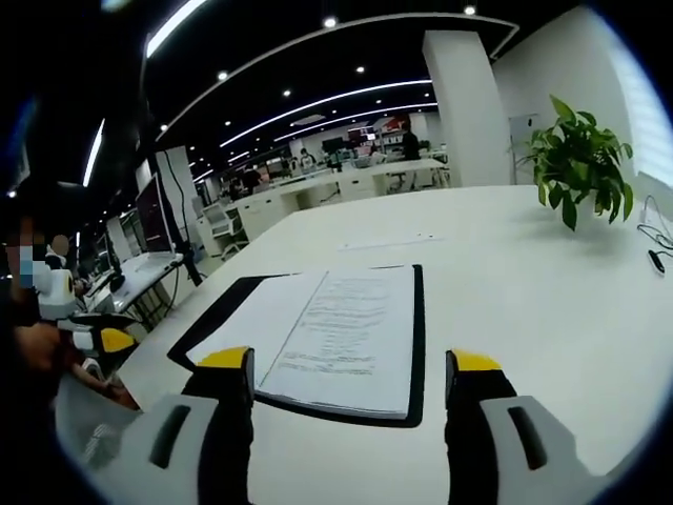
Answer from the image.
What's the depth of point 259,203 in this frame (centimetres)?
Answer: Point 259,203 sits about 268.4 centimetres away.
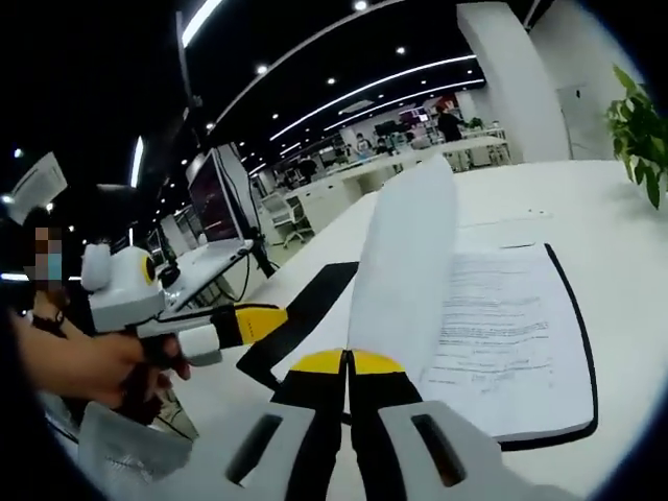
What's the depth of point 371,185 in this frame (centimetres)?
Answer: Point 371,185 sits about 334.3 centimetres away.
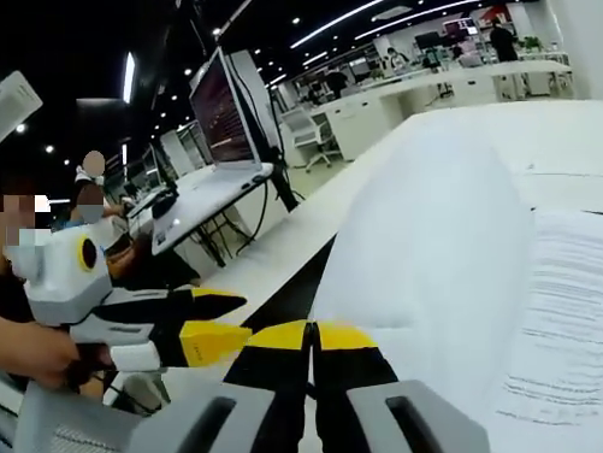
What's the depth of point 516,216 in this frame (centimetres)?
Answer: Point 516,216 sits about 23.7 centimetres away.
